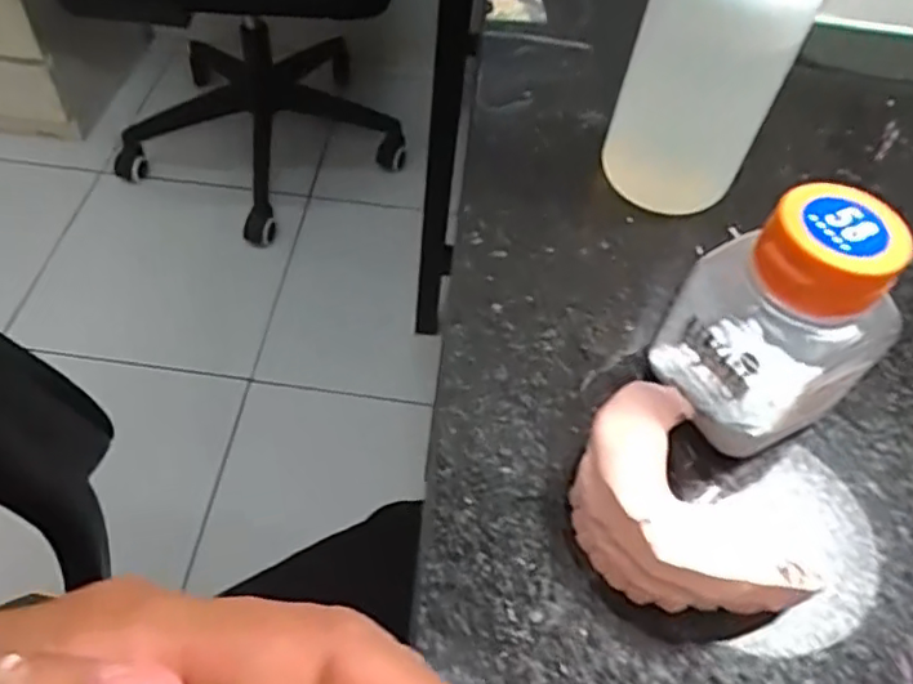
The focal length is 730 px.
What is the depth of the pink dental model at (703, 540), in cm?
18.5
